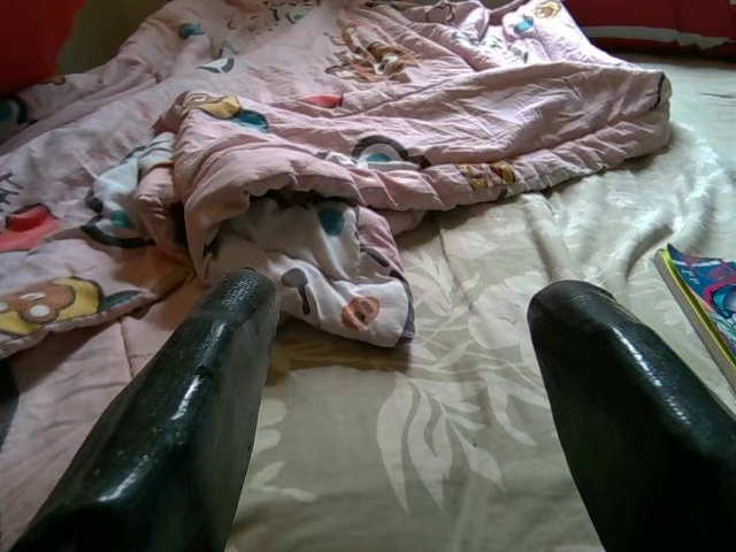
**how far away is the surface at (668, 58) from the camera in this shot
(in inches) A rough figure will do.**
38 inches, roughly.

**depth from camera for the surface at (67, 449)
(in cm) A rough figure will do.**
Approximately 24 centimeters.

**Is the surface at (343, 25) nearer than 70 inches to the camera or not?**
Yes

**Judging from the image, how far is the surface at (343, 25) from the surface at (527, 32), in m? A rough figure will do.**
Somewhere around 0.40 meters.

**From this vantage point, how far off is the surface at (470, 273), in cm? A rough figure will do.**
41 centimeters or so.

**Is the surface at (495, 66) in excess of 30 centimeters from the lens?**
Yes

